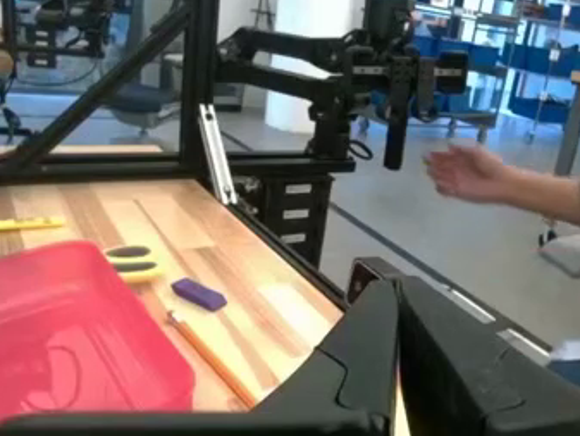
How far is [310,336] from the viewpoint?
1.510 ft

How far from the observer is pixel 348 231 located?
3083 mm

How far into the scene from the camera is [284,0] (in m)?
4.677

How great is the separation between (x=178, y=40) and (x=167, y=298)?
0.414 meters

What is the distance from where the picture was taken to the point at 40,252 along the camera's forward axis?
439 millimetres

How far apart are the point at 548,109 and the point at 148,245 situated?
16.151ft

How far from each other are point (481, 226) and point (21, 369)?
3.284 meters

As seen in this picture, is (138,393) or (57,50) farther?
(57,50)

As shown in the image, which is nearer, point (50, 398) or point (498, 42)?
point (50, 398)

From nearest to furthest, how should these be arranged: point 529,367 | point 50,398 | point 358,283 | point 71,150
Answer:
point 529,367, point 50,398, point 358,283, point 71,150

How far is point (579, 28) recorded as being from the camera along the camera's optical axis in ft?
14.674

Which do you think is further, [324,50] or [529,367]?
[324,50]

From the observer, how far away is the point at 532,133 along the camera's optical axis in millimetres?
4901

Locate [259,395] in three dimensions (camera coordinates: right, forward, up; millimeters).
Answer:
(-20, 386, -121)

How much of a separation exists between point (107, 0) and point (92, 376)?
6.618 ft

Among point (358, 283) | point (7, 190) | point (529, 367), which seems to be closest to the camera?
point (529, 367)

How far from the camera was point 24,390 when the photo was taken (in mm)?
364

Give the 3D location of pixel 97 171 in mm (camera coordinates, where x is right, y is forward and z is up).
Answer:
(-255, 768, 62)

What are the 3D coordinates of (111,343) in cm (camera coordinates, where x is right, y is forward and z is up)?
(-12.7, 41.4, -9.0)

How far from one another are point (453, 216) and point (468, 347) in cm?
357.3

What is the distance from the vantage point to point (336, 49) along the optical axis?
890 mm

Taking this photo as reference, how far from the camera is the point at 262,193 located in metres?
0.891
